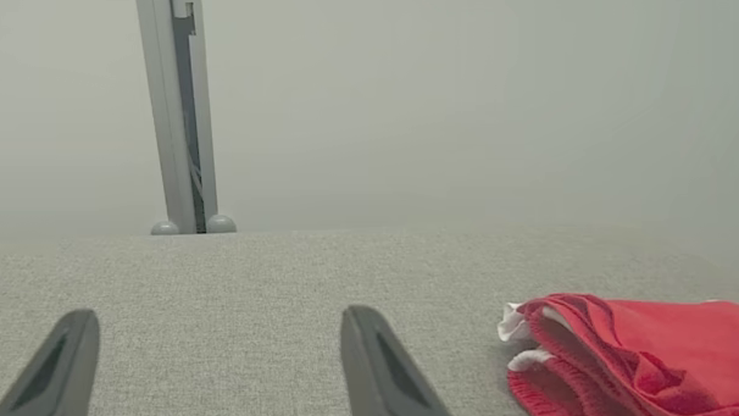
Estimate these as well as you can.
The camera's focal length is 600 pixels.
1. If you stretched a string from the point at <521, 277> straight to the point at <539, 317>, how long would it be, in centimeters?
12
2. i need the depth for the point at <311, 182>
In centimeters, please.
78
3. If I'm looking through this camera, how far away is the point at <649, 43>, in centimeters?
76
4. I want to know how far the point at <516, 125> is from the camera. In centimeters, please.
79
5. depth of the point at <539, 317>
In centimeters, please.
31
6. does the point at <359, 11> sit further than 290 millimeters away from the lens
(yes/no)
Yes
